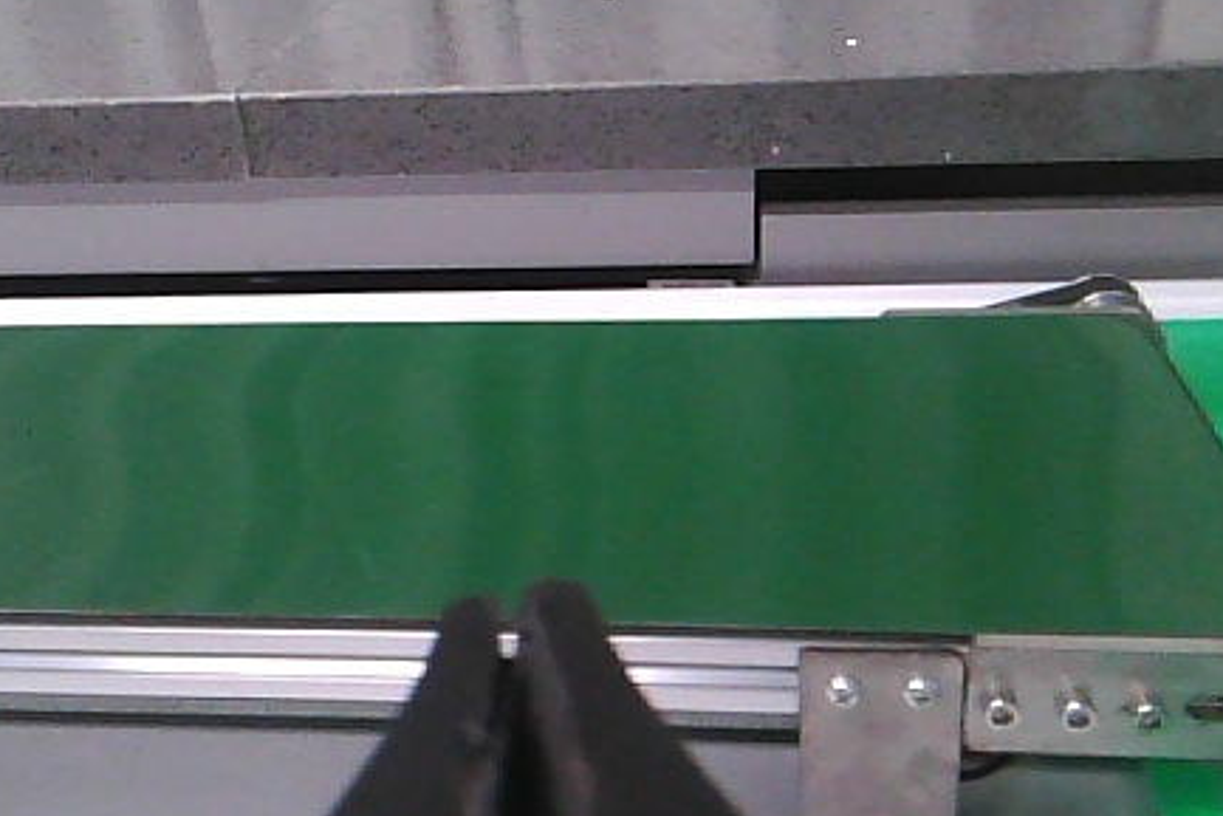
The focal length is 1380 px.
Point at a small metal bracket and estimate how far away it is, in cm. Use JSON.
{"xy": [879, 704], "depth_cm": 29.2}
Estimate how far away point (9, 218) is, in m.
0.634
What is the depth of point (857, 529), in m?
0.325
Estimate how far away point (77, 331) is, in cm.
45.5
